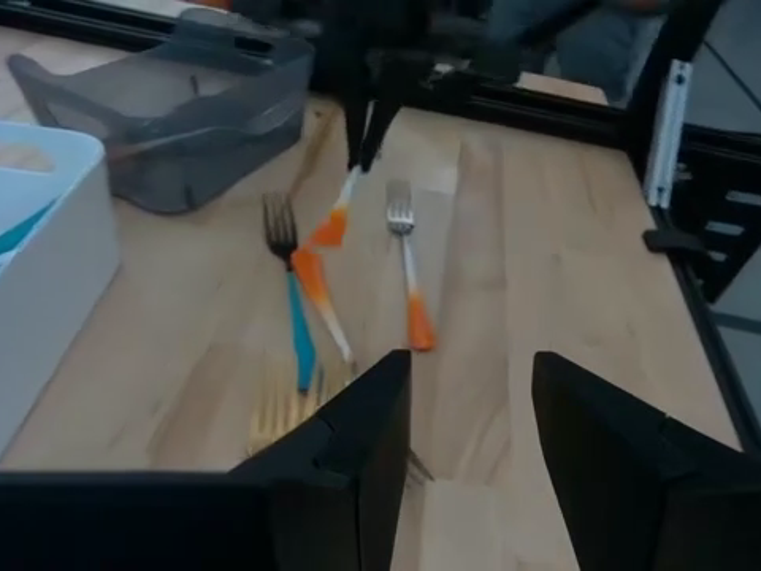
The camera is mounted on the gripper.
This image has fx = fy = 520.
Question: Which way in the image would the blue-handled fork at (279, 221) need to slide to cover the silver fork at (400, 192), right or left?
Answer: Right.

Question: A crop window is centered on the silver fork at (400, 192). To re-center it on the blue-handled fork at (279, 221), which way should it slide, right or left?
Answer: Left.

